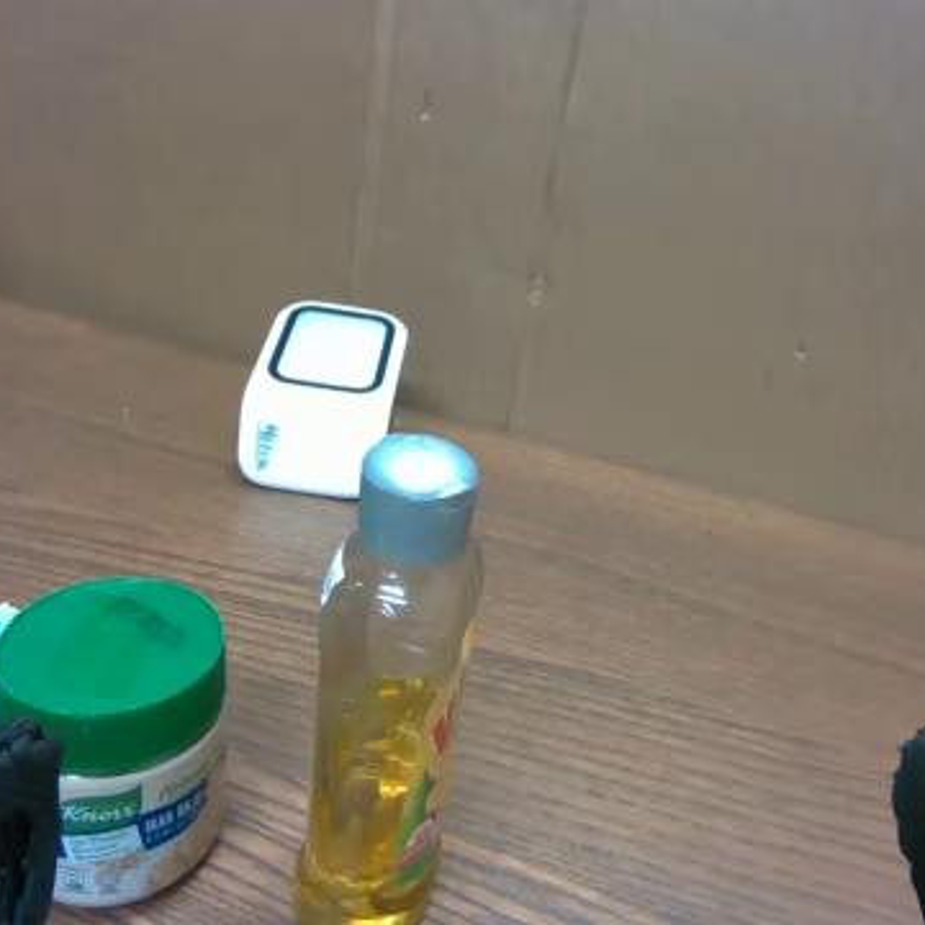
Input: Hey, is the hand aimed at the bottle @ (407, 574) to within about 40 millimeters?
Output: Nope.
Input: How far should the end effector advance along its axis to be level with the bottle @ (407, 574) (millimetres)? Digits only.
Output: 113
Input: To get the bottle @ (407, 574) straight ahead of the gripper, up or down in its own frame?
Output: down
